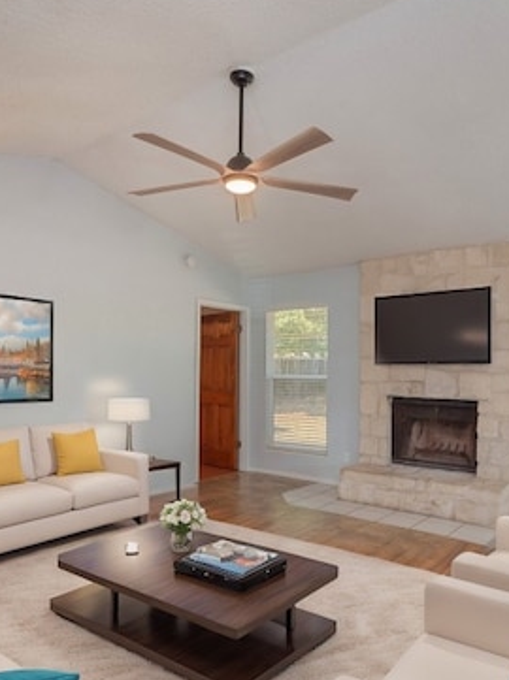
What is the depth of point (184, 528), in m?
3.105
